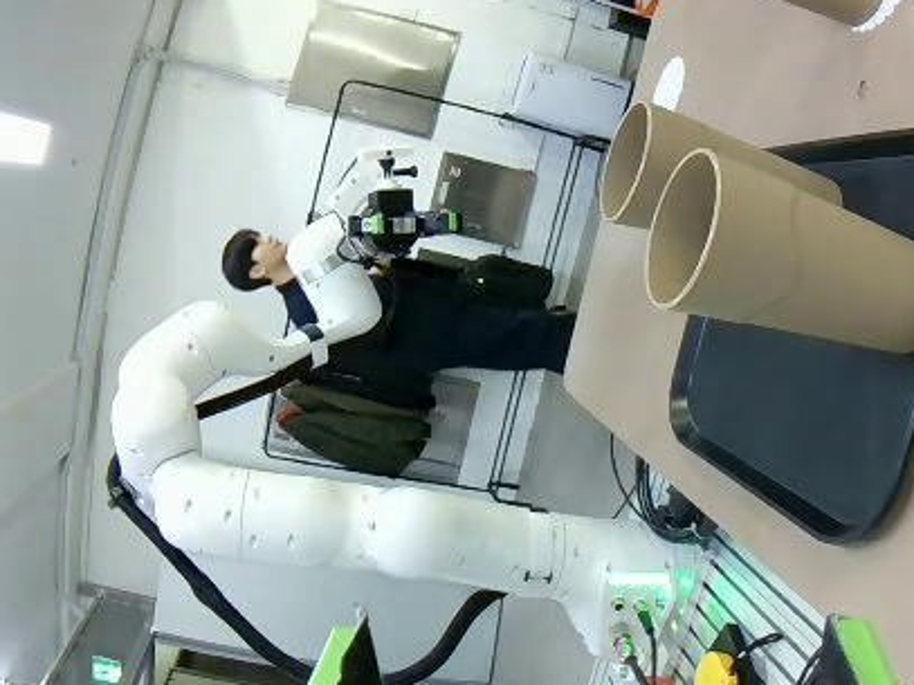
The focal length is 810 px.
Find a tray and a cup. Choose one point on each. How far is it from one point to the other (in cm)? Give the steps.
Tray: at (802, 418), depth ≈ 56.1 cm
Cup: at (751, 250), depth ≈ 38.3 cm
Gap across the image ≈ 11.3 cm
Depth gap = 56.1 − 38.3 = 17.8 cm
Distance = √(gap across the image² + depth gap²) = √(11.3² + 17.8²) = 21.1 cm
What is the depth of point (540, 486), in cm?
423.7
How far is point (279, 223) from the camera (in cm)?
405.3
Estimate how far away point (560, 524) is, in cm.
98.5
